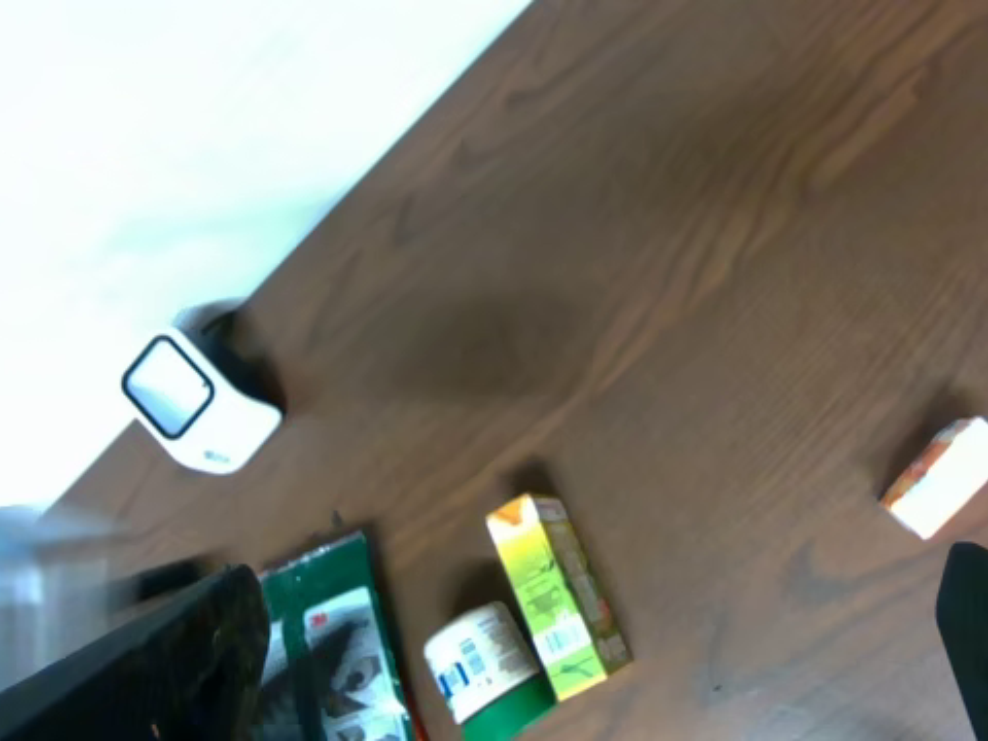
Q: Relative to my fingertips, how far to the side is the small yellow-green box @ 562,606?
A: left 18 mm
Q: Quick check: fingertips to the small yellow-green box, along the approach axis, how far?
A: around 265 mm
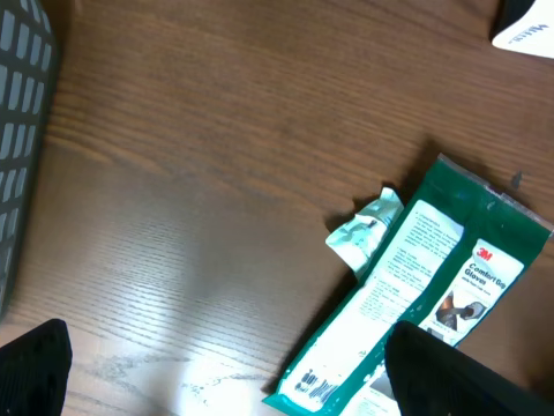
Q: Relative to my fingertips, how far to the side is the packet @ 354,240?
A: right 125 mm
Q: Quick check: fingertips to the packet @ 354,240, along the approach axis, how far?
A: around 239 mm
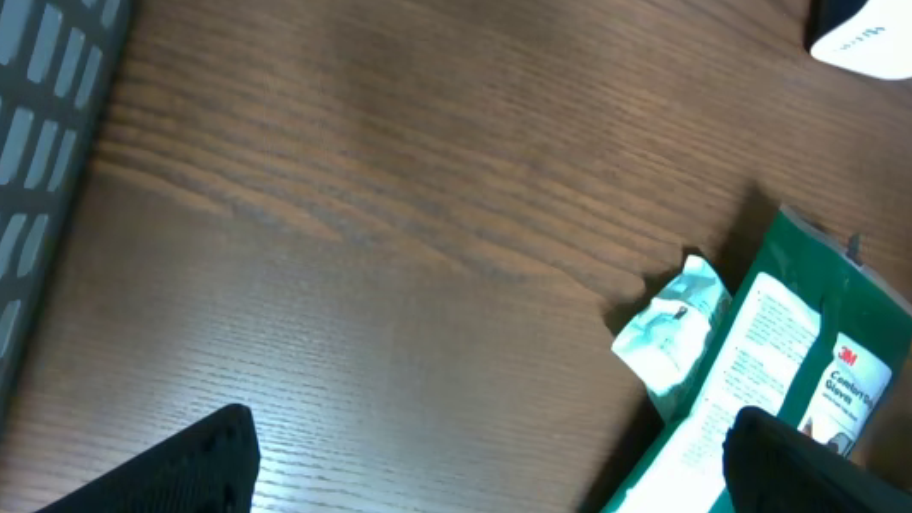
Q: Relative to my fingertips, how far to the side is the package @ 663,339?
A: right 104 mm
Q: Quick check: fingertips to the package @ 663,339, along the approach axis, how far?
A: around 193 mm
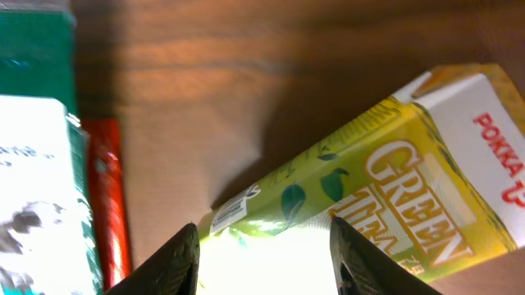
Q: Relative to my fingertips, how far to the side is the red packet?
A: left 93 mm
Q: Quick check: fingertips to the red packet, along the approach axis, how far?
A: around 65 mm
